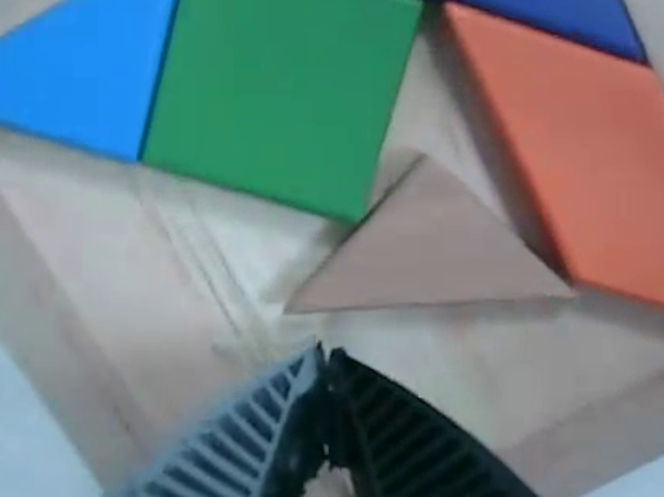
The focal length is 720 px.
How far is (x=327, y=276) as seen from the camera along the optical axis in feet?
0.386

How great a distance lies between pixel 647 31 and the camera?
0.111 metres

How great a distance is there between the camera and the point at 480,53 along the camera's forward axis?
0.110 metres

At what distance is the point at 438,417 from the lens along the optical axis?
10.5 cm

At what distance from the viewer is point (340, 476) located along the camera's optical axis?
132mm

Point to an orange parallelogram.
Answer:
(600,165)

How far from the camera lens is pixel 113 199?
12.5 centimetres

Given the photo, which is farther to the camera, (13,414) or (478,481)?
(13,414)

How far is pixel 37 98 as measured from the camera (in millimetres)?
113

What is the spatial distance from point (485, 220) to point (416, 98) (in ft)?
0.077

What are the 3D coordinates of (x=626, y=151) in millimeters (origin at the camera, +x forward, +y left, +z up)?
(113, -47, 15)

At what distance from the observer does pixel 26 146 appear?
0.405 feet

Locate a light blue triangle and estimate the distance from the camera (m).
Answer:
(80, 58), 0.112 m

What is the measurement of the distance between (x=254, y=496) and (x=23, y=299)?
56 mm

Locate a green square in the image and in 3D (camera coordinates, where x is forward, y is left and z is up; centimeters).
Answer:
[279,76], at (11.1, 0.8, 2.6)

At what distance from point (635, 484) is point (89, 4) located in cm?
12.7

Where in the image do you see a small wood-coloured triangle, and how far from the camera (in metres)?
[432, 252], 0.116 metres

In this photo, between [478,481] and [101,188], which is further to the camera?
[101,188]

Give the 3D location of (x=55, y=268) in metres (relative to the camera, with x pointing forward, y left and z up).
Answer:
(0.127, 0.047, -0.003)
